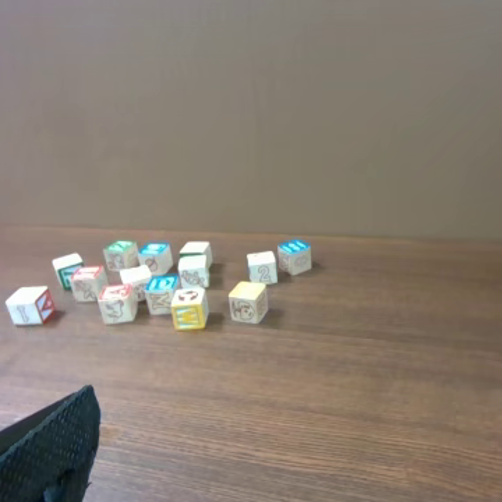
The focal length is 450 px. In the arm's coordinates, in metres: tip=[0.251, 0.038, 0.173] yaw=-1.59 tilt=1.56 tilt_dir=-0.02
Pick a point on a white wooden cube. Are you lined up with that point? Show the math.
White wooden cube: at (119, 306)
Where the gripper would land, going straight down: below the picture
Offset right in the picture ≈ -0.214 m
Offset up in the picture ≈ 0.320 m
Picture right, in the arm's axes = (cos(yaw), sin(yaw)) = (cos(-1.59), sin(-1.59)) = (-0.019, -1.000)
Picture up, in the arm's axes = (-sin(yaw), cos(yaw)) = (1.000, -0.019)
Move = offset right × picture right + offset up × picture up = -0.214 × (-0.019, -1.000) + 0.320 × (1.000, -0.019) = (0.324, 0.208) m
New position = tip + move = (0.251, 0.038) + (0.324, 0.208) = (0.575, 0.246) m
Length of the move = √(0.324² + 0.208²) = 0.385 m
Lined up (within 0.02 m)? 0.385 ≥ 0.02, so no
